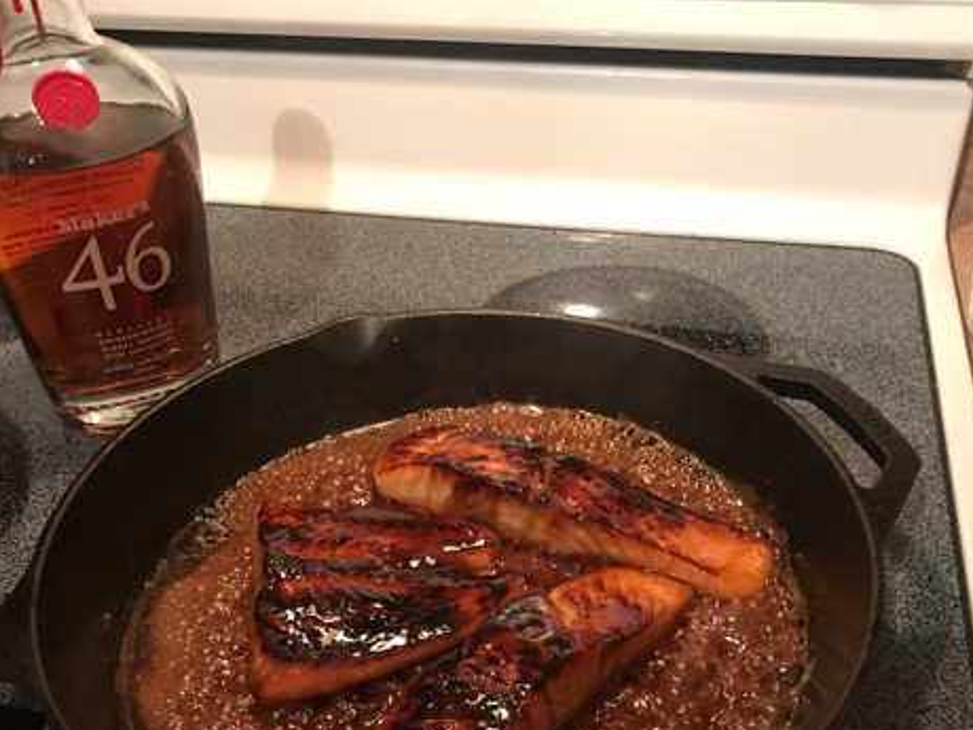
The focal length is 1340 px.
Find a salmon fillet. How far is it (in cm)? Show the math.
Position in the image: (567, 508)
Edge pixels: (386, 453), (770, 572)
Span in pixels = √((770 − 386)² + (572 − 453)²) = 402 px
True span ≈ 16.5 cm
Distance from the camera = focal length × true span / span in pixels = 1340 × 16.5 / 402 = 55.0 cm
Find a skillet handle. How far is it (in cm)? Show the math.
Position in the image: (853, 426)
Edge pixels: (745, 358), (908, 496)
Span in pixels = √((908 − 745)² + (496 − 358)²) = 214 px
True span ≈ 8.2 cm
Distance from the camera = focal length × true span / span in pixels = 1340 × 8.2 / 214 = 51.3 cm
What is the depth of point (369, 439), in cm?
62.6
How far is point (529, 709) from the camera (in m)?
0.45
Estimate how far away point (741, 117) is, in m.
0.73
